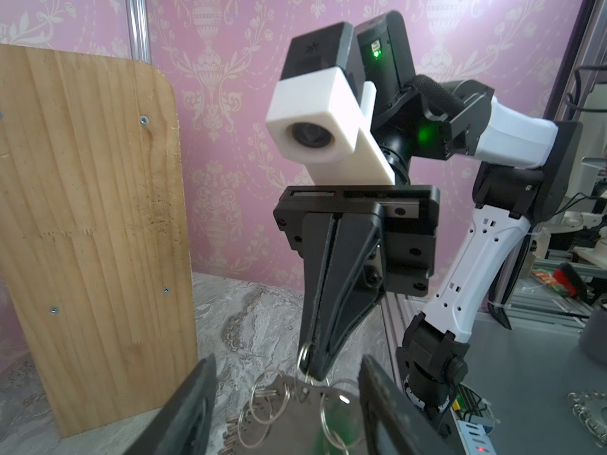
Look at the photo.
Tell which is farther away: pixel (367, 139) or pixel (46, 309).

pixel (46, 309)

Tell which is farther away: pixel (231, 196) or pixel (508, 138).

pixel (231, 196)

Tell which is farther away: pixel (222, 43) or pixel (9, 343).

pixel (222, 43)

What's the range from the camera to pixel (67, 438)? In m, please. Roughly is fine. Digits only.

0.36

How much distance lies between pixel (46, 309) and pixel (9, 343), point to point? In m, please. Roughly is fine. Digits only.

0.32

